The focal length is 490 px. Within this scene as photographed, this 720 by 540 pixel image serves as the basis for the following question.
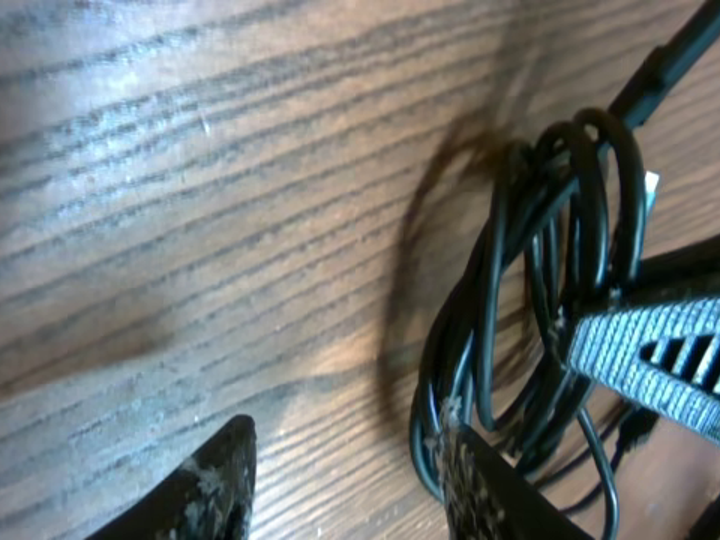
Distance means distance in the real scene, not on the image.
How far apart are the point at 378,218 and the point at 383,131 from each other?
23 mm

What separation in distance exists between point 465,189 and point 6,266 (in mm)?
121

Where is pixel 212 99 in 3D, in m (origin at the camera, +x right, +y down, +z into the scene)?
(-0.031, -0.035, 0.101)

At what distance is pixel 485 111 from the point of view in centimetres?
15.0

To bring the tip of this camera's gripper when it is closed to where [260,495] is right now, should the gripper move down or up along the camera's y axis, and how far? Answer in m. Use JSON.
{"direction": "down", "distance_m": 0.029}

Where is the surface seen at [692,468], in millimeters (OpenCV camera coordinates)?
(277, 166, 404)

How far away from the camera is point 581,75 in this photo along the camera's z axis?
0.18 meters

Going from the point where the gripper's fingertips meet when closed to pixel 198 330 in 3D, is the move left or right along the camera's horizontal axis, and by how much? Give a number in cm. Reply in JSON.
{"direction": "left", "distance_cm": 3.6}

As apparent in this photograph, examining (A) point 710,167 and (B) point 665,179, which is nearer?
(B) point 665,179

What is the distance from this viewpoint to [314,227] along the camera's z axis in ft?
0.41

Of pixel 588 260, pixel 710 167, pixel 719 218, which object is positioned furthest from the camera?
pixel 719 218

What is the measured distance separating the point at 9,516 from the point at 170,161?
79mm

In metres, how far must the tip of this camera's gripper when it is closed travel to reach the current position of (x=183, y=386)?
0.04

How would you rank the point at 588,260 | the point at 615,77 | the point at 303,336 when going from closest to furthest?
the point at 588,260
the point at 303,336
the point at 615,77

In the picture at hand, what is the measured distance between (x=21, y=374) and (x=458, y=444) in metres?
0.08

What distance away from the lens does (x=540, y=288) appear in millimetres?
172

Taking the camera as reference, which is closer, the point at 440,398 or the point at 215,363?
the point at 215,363

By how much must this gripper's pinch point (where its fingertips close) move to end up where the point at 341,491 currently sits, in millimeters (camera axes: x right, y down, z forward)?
(-4, 36, 59)

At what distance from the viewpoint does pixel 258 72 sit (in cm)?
10.5

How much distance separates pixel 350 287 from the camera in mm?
136

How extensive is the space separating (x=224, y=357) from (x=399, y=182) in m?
0.07

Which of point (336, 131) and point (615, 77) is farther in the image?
point (615, 77)

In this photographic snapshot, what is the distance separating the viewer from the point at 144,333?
10.4 cm

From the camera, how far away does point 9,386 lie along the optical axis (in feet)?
0.30

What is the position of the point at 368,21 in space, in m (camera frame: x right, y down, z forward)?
(0.002, -0.060, 0.118)

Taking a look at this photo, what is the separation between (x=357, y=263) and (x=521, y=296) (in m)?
0.08

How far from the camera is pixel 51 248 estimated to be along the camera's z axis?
90mm
